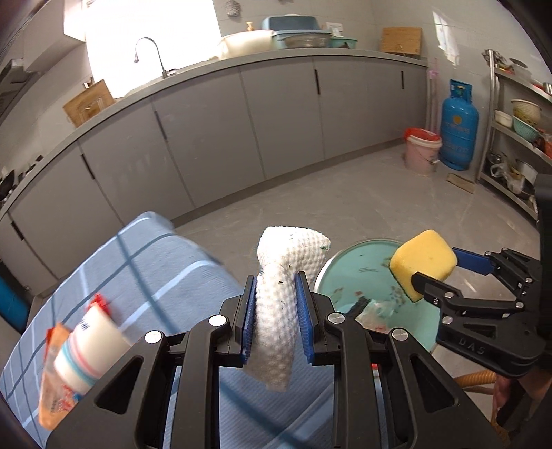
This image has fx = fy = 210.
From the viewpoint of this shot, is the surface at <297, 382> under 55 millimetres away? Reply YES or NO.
NO
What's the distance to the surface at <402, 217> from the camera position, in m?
roughly 0.906 metres
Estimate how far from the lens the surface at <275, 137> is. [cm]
roughly 106.6 centimetres
